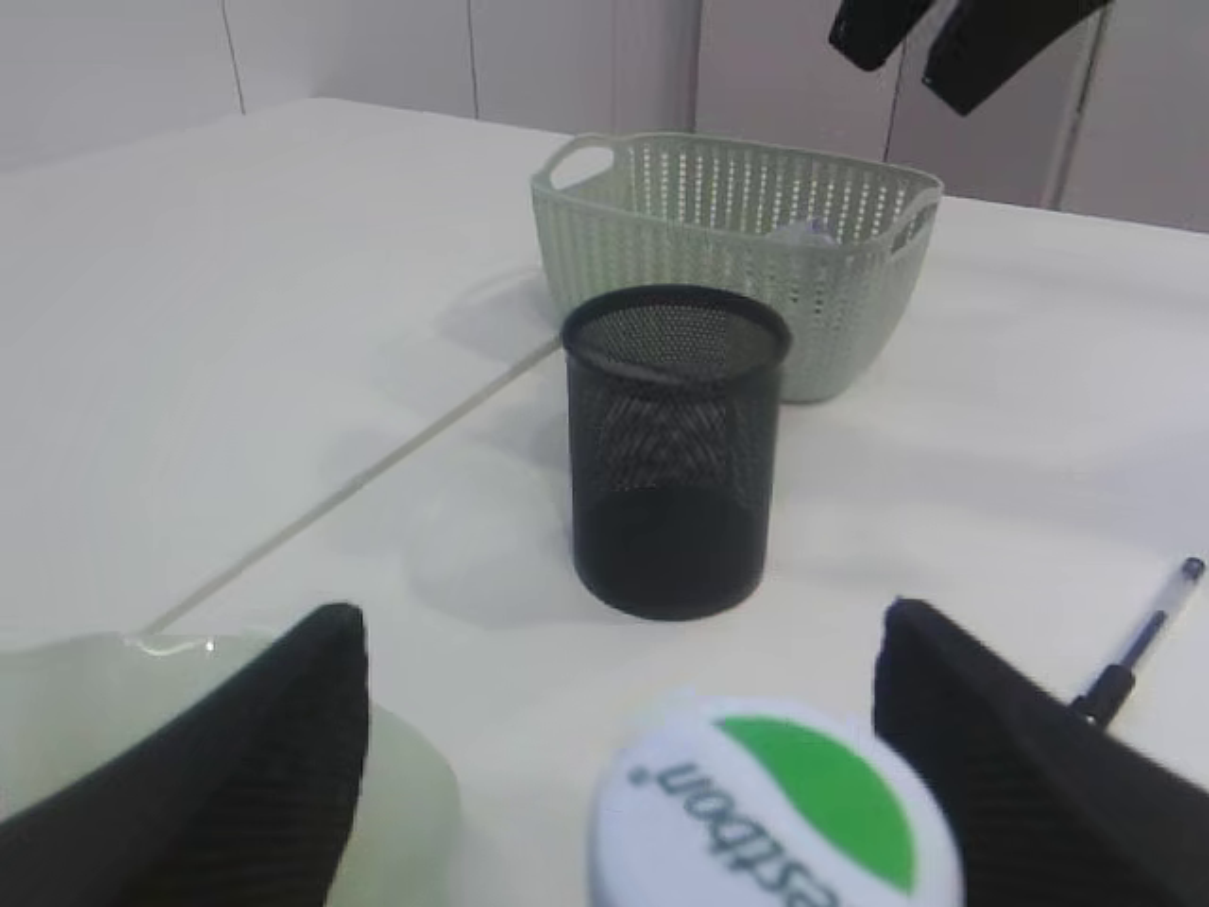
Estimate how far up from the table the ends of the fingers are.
16.0 cm
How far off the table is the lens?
25.1 cm
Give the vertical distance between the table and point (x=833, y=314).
5.8 cm
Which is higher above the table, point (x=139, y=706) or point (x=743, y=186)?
Point (x=743, y=186)
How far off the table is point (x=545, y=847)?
0.0 cm
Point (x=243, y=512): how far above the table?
0.0 cm
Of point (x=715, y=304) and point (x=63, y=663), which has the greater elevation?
Point (x=715, y=304)
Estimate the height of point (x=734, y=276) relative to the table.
7.4 cm
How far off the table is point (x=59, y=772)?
3.2 cm
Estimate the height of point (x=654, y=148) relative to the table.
8.5 cm
